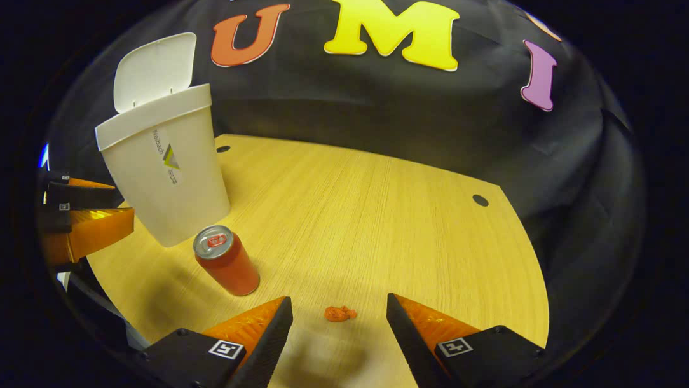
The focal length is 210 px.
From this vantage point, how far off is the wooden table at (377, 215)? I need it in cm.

about 38.6 centimetres

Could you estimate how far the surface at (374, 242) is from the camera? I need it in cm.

about 33.0 centimetres

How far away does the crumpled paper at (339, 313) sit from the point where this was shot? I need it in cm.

about 21.0 centimetres

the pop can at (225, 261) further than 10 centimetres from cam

yes

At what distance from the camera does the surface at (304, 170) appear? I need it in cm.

about 49.6 centimetres

